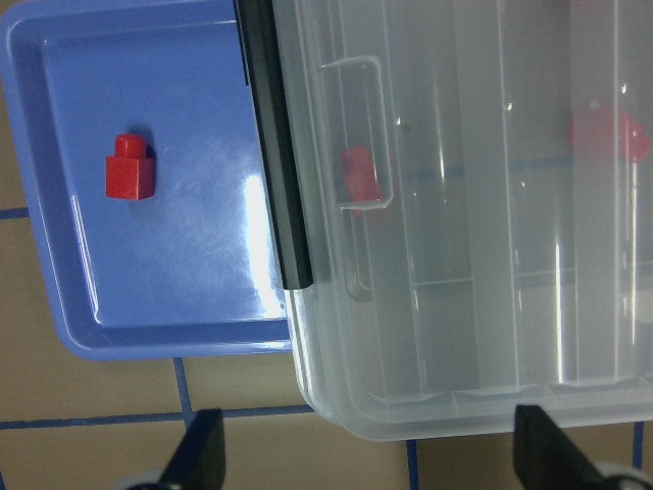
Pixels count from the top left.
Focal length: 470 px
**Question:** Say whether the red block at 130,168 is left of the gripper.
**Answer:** Yep.

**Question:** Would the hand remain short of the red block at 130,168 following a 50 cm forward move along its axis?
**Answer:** Nope.

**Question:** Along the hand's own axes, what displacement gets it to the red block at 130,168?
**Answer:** 19.3 cm to the left / 9.7 cm up / 27.5 cm forward.

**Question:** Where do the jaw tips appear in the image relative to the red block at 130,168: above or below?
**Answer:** Below.

